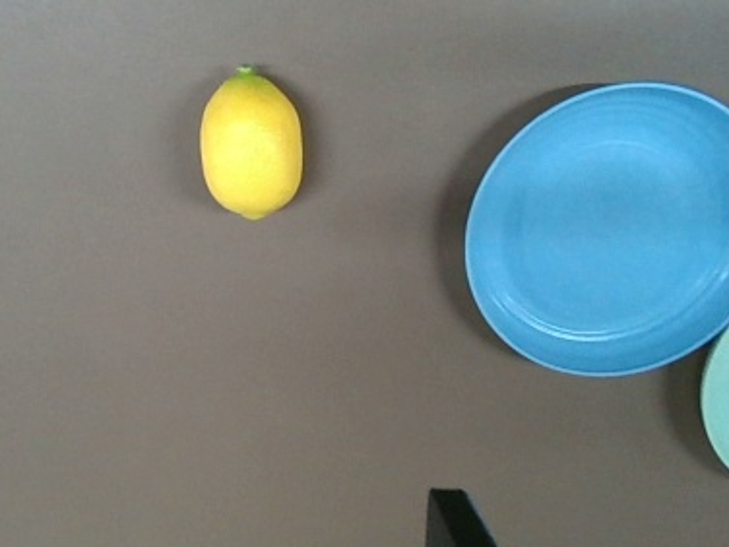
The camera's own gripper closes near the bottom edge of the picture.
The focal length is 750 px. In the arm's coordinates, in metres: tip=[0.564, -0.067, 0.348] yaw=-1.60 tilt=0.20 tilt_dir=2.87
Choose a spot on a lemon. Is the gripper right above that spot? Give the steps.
Lemon: at (251, 125)
Spot straight below the gripper: (260, 201)
Error right in the picture ≈ -0.004 m
Error up in the picture ≈ 0.048 m
Picture right, in the arm's axes = (cos(yaw), sin(yaw)) = (cos(-1.60), sin(-1.60)) = (-0.029, -1.000)
Picture up, in the arm's axes = (-sin(yaw), cos(yaw)) = (1.000, -0.029)
Move = error right · picture right + error up · picture up = -0.004 · (-0.029, -1.000) + 0.048 · (1.000, -0.029) = (0.048, 0.003) m
Target = tip + move = (0.564, -0.067) + (0.048, 0.003) = (0.612, -0.064) m
Distance to move = √(0.048² + 0.003²) = 0.048 m
Lined up (within 0.02 m)? 0.048 ≥ 0.02, so no
